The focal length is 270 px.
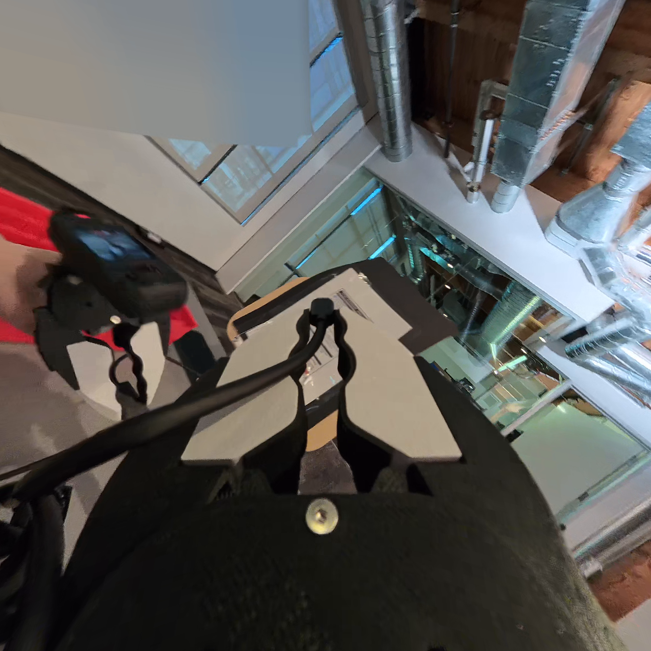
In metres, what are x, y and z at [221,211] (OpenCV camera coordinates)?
(-1.228, -1.340, 3.217)

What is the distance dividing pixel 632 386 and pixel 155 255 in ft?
13.172

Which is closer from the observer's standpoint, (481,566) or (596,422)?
(481,566)

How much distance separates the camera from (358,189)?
3.688m

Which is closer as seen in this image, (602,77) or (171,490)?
(171,490)

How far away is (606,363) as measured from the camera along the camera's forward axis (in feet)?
8.888

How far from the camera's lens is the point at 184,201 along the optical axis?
2.895 metres

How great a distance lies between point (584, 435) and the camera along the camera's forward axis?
3.293 m

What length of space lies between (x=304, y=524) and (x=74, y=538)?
15.04 inches

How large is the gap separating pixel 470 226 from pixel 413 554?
328.4 cm

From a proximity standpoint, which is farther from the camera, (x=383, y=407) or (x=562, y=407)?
(x=562, y=407)

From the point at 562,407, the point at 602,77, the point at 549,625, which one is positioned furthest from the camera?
the point at 562,407

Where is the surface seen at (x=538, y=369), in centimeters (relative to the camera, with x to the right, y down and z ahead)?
(289.2, 60.2, 371.3)

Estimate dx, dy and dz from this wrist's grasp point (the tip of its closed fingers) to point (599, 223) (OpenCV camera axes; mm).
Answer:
(2010, -742, 1856)

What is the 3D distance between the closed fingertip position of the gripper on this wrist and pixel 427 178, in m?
3.588

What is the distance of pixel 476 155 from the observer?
2336mm

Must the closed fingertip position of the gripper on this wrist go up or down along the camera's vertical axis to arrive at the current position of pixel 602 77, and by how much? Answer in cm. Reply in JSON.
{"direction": "up", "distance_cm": 170.8}

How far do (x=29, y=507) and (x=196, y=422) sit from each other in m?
0.054

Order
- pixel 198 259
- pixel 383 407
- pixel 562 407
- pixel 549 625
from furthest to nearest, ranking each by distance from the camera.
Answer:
pixel 562 407 → pixel 198 259 → pixel 383 407 → pixel 549 625

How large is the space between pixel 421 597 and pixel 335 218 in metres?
4.841

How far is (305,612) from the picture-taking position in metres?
0.040

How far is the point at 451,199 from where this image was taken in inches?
115.56

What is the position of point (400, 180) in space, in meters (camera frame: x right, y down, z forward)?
(0.890, -1.715, 3.223)

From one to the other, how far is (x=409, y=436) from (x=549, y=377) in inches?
182.37

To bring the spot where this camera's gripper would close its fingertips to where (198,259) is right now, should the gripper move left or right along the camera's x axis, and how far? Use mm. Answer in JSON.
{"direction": "left", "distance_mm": 1613}

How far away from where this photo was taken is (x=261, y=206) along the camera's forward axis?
346.9 centimetres

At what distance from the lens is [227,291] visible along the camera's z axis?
3.604m
